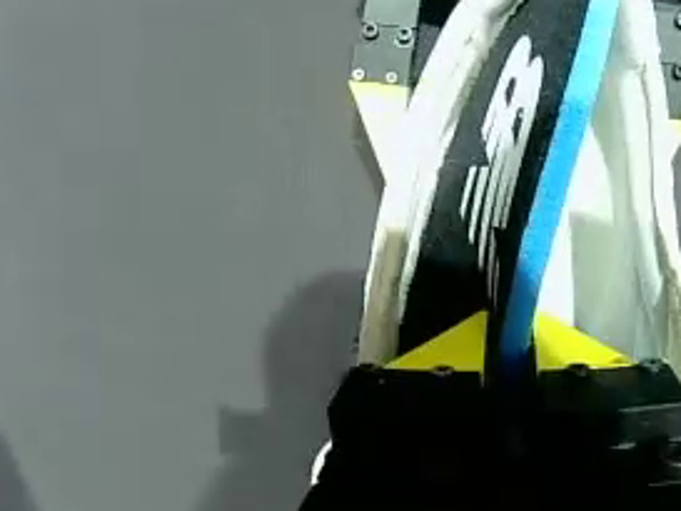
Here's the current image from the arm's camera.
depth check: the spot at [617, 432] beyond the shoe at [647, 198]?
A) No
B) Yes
A) No
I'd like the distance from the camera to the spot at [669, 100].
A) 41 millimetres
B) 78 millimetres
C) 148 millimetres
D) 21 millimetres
C) 148 millimetres
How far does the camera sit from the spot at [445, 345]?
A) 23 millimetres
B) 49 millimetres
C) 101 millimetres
C) 101 millimetres
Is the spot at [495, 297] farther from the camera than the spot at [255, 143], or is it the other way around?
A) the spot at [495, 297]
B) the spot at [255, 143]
B) the spot at [255, 143]
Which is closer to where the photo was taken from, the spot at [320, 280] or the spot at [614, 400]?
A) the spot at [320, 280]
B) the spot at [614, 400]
B) the spot at [614, 400]
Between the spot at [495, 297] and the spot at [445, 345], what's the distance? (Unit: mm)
13 millimetres
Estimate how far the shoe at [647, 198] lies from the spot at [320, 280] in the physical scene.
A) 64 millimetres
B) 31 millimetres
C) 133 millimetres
C) 133 millimetres
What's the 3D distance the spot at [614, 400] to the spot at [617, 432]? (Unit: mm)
6 millimetres
